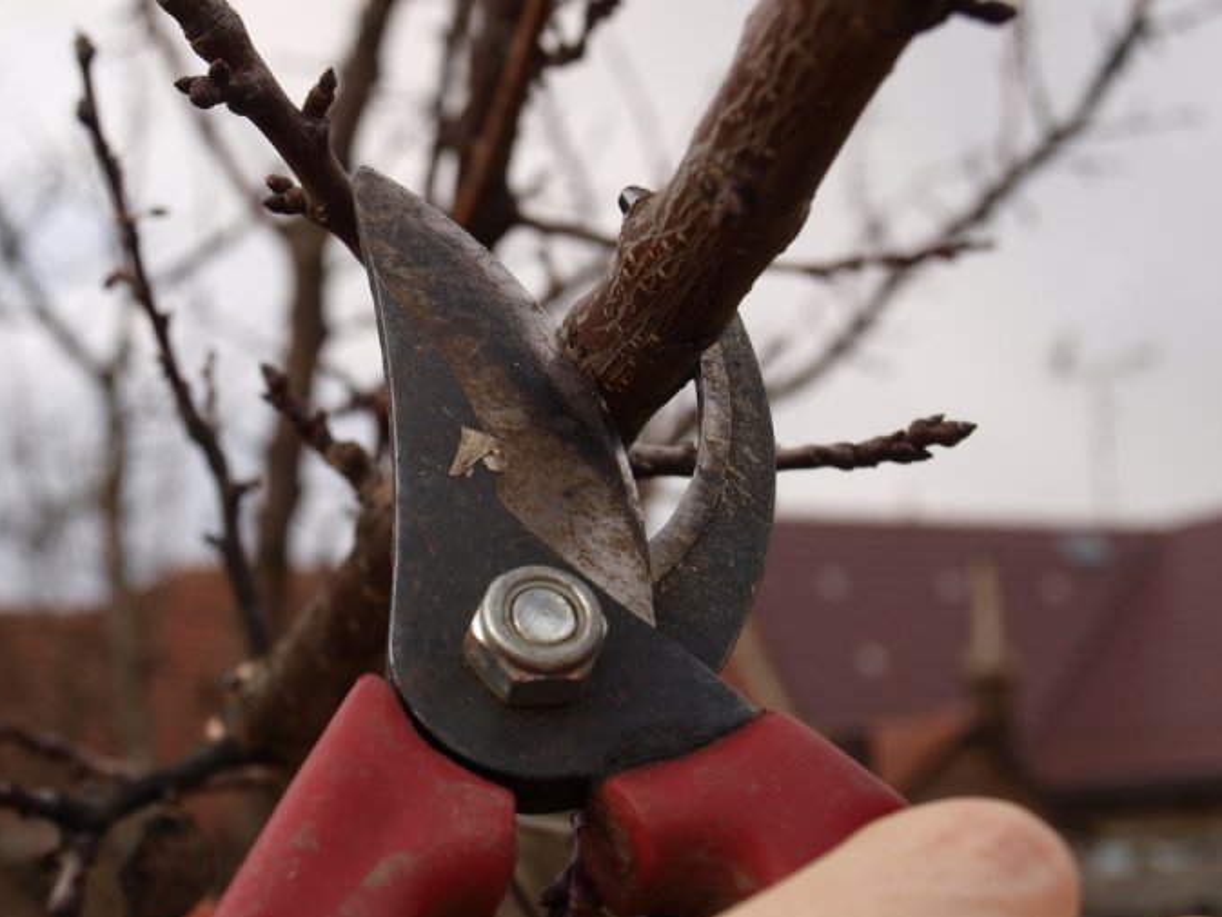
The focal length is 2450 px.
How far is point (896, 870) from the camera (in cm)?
19.8
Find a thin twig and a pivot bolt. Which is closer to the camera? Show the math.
Thin twig: pixel (173, 367), depth ≈ 31.9 cm
Pivot bolt: pixel (536, 636), depth ≈ 22.8 cm
Comparison: 22.8 < 31.9
Answer: pivot bolt
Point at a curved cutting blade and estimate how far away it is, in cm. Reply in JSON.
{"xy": [494, 394], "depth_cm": 24.1}
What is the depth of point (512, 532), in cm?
23.8
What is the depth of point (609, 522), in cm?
24.1
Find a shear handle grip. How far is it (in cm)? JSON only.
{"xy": [725, 821], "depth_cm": 22.0}
